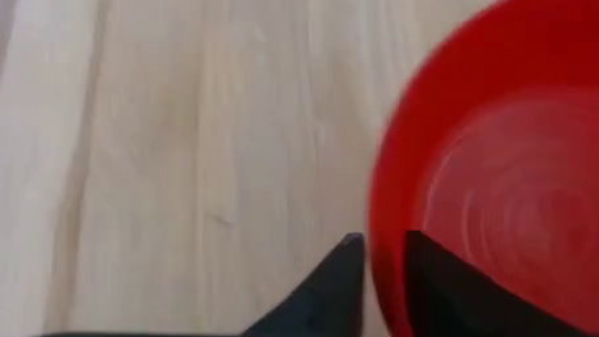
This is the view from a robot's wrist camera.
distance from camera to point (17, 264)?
6.7 inches

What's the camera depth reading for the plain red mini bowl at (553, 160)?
4.7 inches

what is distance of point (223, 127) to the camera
6.9 inches

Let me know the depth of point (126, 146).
7.1 inches

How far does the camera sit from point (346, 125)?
6.5 inches

